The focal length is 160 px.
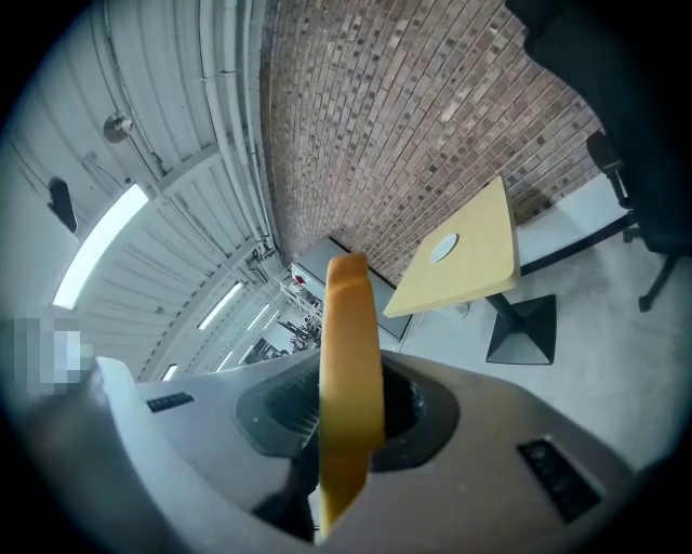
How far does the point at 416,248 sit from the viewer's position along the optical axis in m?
1.407

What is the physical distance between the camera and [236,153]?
124.4cm

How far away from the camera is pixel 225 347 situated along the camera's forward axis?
179.65 inches

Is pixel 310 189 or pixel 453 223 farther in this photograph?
pixel 310 189

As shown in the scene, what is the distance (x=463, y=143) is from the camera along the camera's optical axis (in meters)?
0.618

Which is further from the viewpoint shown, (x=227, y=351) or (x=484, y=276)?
(x=227, y=351)

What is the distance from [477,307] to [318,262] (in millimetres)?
1663

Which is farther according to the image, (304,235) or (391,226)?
(304,235)

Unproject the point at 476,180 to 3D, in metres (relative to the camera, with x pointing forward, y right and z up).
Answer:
(0.720, 0.739, 0.539)

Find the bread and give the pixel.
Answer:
(348, 390)

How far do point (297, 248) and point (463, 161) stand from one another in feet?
9.443

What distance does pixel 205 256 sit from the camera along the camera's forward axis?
2254mm

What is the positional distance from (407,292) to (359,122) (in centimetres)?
108.9

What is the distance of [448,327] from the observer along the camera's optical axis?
1318mm

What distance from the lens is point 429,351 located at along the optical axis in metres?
1.320

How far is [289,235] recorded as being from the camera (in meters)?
2.833

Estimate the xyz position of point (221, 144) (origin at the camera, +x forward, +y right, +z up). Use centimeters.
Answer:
(101.6, -113.6, 116.4)

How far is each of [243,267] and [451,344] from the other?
13.511 ft
